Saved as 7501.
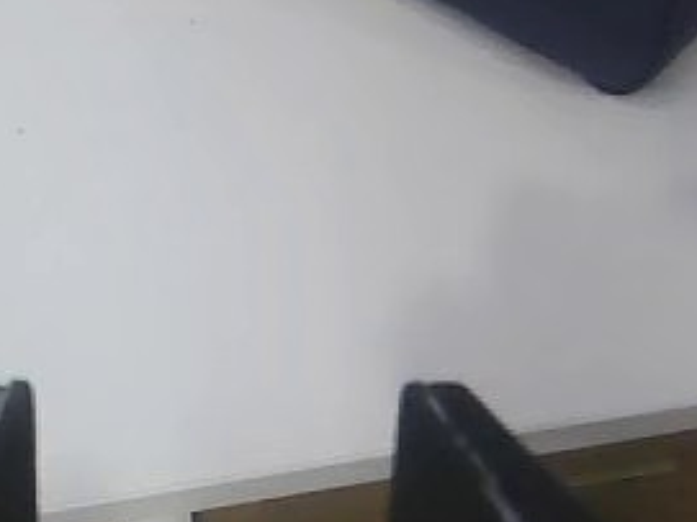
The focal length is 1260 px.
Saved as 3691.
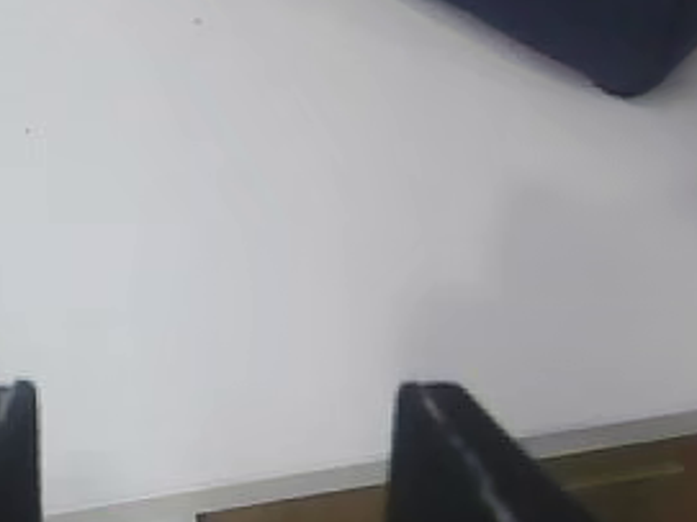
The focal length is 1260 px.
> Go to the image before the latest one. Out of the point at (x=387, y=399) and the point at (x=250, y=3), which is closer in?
The point at (x=387, y=399)
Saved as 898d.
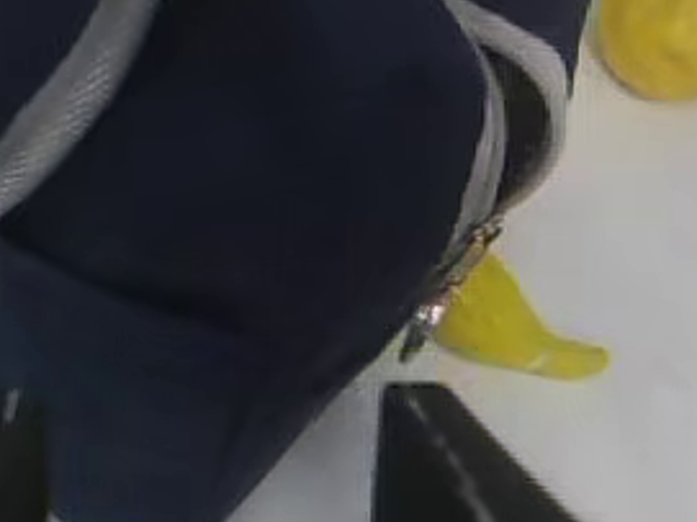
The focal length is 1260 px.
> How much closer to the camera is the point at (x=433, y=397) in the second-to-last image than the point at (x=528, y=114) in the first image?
22.1 cm
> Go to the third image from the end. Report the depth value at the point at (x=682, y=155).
33.4 cm
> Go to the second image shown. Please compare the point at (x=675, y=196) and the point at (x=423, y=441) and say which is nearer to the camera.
The point at (x=423, y=441)
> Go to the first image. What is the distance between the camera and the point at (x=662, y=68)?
33.7 cm
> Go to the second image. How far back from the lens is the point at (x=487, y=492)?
9.8 cm
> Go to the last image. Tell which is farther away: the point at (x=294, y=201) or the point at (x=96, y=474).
The point at (x=96, y=474)
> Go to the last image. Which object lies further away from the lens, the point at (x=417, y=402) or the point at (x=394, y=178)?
The point at (x=394, y=178)
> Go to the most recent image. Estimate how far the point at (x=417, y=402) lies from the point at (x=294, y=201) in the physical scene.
11.6 cm
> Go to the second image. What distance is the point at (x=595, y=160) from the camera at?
33.0 cm
